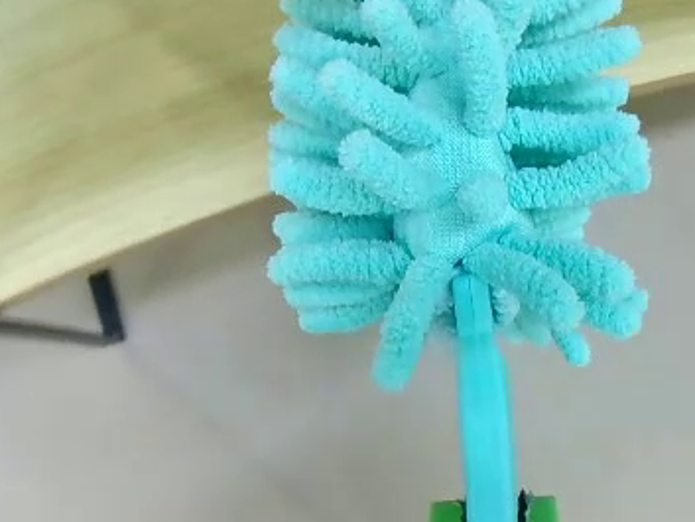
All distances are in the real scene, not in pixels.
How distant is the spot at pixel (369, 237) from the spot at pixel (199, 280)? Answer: 23.2 cm
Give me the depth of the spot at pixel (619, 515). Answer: 35.0 cm
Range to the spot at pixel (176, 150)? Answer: 20.5 cm
